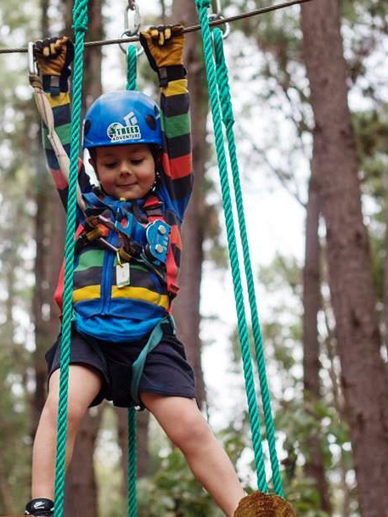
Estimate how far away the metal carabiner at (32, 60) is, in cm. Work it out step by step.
Edge pixels: (29, 42), (33, 74)
Physical size: about 10.9 cm
Size in pixels = sqrt((33 - 29)^2 + (74 - 42)^2) = 32 px
Focal length: about 970 px
Distance = focal length * physical size / size in pixels = 970 * 10.9 / 32 = 330.4 cm
